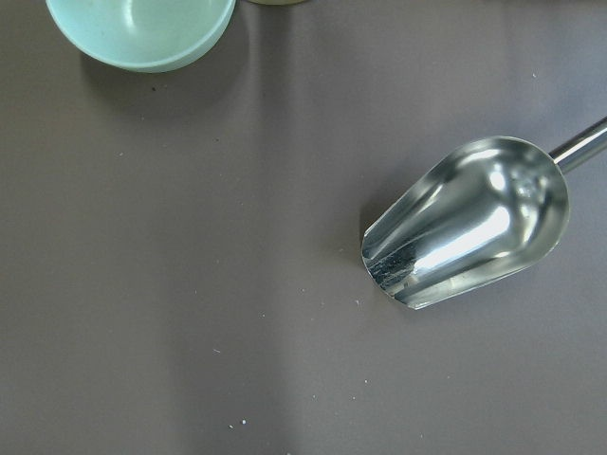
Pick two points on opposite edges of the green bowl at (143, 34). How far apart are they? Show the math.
True span ≈ 10.4 cm
Opposite edges: (64, 36), (220, 36)
Span in pixels = 220 - 64 = 156 px
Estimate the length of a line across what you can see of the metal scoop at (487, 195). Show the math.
True span ≈ 10.0 cm
Opposite edges: (465, 144), (520, 270)
Span in pixels = √((520 - 465)² + (270 - 144)²) = 137 px
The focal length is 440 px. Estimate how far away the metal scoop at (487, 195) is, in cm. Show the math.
Distance from the camera = focal length · true span / span in pixels = 440 · 10.0 / 137 = 32.1 cm
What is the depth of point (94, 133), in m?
0.353
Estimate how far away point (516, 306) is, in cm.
34.5
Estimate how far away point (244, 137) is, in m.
0.350
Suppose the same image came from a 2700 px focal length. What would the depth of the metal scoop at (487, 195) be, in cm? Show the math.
Distance from the camera = focal length · true span / span in pixels = 2700 · 10.0 / 137 = 197.1 cm
